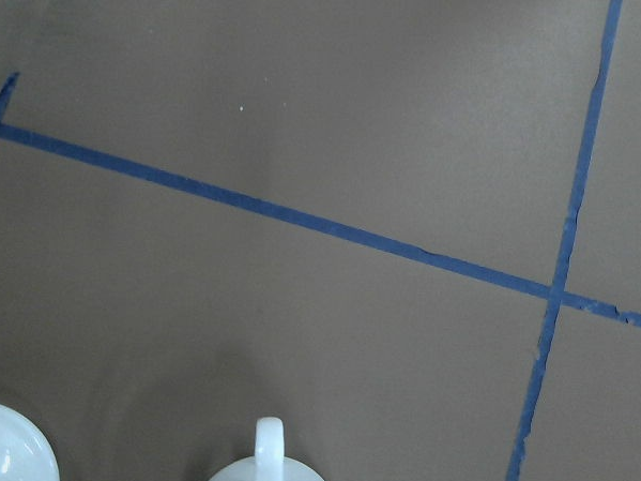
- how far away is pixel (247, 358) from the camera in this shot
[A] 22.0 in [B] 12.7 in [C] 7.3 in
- [B]
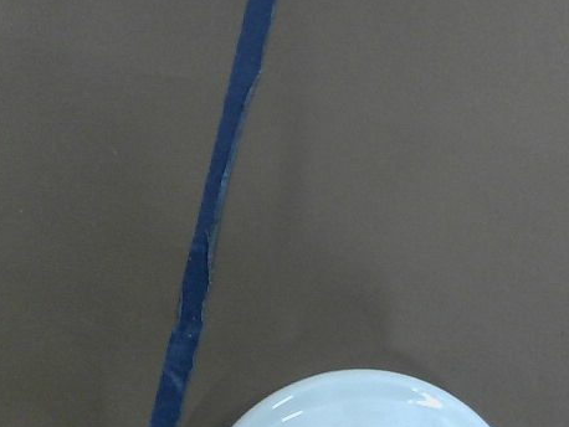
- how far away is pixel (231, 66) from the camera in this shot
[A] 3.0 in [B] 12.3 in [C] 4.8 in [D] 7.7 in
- [D]
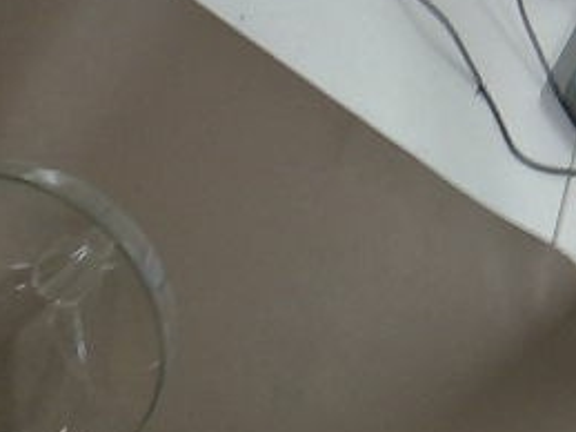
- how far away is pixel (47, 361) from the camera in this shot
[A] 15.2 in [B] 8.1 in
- [A]
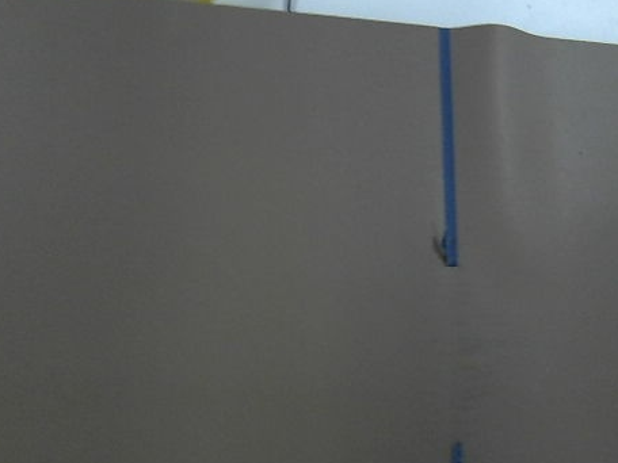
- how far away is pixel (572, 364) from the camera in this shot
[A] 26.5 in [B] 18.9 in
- [B]
